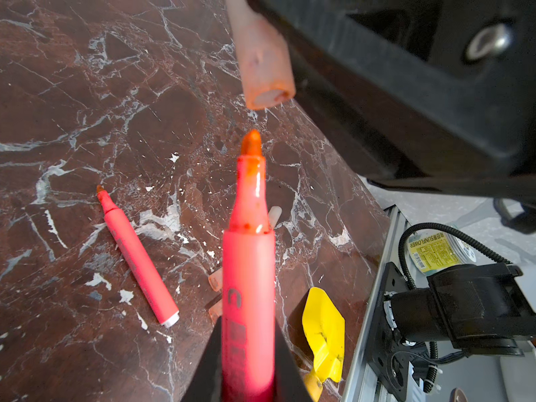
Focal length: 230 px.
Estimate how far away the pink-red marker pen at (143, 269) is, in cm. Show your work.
True size ~ 12.3 cm
Endpoints: (97, 186), (173, 323)
Size in the image = sqrt((173 - 97)**2 + (323 - 186)**2) = 157 px
Distance from the camera = focal length * true size / size in the image = 230 * 12.3 / 157 = 18.0 cm
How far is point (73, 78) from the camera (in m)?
0.231
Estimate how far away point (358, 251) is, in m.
0.393
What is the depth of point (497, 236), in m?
0.504
